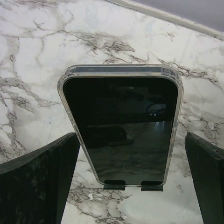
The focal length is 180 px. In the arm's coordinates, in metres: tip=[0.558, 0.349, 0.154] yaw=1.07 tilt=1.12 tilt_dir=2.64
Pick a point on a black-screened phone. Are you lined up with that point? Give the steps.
Black-screened phone: pixel (123, 123)
Going straight down, the gripper lands at: (130, 137)
Gap right in the picture ≈ -0.005 m
Gap up in the picture ≈ 0.007 m
Picture right, in the arm's axes = (cos(yaw), sin(yaw)) = (cos(1.07), sin(1.07)) = (0.480, 0.877)
Picture up, in the arm's axes = (-sin(yaw), cos(yaw)) = (-0.877, 0.480)
Move = gap right · picture right + gap up · picture up = -0.005 · (0.480, 0.877) + 0.007 · (-0.877, 0.480) = (-0.009, -0.001) m
Goal = tip + move = (0.558, 0.349) + (-0.009, -0.001) = (0.549, 0.348) m
Distance to move = √((-0.009)² + (-0.001)²) = 0.009 m
Lined up (within 0.02 m)? 0.009 < 0.02, so yes
